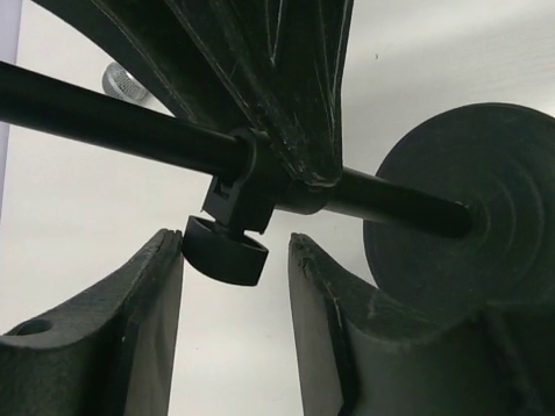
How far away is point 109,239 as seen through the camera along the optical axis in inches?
20.32

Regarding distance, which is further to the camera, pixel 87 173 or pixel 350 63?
pixel 87 173

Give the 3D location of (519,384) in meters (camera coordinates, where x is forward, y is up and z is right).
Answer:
(0.035, -0.013, 0.018)

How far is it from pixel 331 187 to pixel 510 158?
10.8cm

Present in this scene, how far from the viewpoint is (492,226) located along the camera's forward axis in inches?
8.05

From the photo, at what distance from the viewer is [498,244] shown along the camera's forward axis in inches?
7.98

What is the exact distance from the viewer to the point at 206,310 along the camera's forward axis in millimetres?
443

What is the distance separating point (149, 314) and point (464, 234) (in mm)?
160

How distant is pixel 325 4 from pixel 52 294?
0.541 m

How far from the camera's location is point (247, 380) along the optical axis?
1.360 feet

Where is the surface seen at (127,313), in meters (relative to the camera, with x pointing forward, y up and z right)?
(0.080, -0.019, -0.027)

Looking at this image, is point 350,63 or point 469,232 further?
point 350,63

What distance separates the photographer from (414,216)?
17.9cm

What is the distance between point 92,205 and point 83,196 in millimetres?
22

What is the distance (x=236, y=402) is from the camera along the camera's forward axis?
41.7 cm

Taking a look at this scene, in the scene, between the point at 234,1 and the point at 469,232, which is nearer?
the point at 234,1

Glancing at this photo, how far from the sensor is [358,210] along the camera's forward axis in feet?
0.525

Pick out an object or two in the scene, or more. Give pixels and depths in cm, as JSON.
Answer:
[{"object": "clamp knob", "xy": [225, 250], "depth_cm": 12.7}, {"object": "pole", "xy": [47, 99], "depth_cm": 8.7}]
